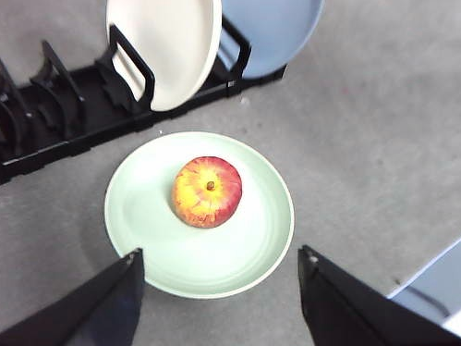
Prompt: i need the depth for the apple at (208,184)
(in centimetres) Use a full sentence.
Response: The estimated depth of the apple at (208,184) from the camera is 40.4 cm.

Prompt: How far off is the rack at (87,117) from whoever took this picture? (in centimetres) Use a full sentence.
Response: The rack at (87,117) has a depth from the camera of 45.8 cm.

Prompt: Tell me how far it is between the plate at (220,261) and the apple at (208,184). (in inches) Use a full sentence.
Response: The distance of the plate at (220,261) from the apple at (208,184) is about 3.3 in.

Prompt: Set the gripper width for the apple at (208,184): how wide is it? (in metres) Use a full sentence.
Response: The apple at (208,184) measures 0.068 m across.

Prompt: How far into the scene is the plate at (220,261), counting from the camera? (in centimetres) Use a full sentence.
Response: The plate at (220,261) has a depth from the camera of 43.0 cm.

